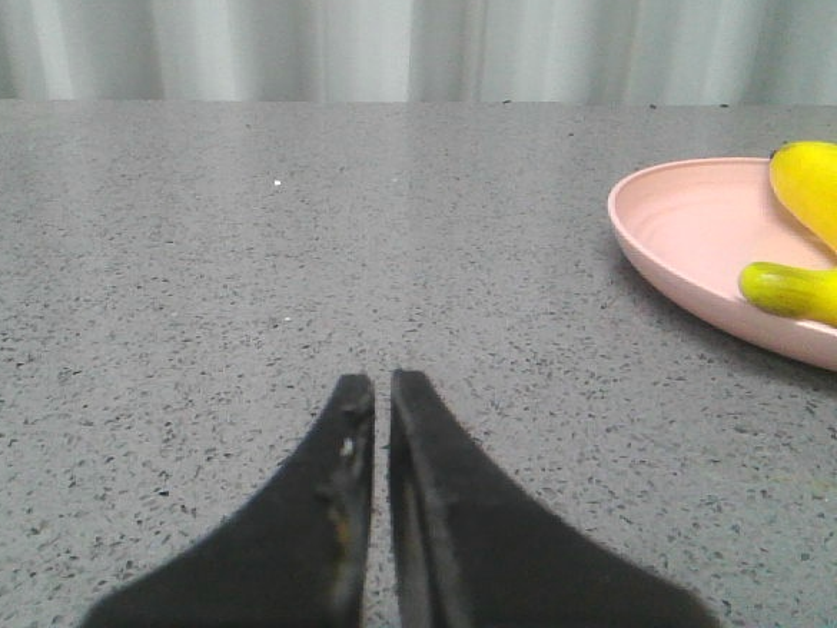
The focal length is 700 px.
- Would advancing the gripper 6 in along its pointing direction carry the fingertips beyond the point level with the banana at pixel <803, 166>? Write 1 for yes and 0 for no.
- 0
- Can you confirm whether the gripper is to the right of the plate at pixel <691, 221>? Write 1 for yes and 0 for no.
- 0
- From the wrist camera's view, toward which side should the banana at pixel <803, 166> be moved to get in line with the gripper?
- Left
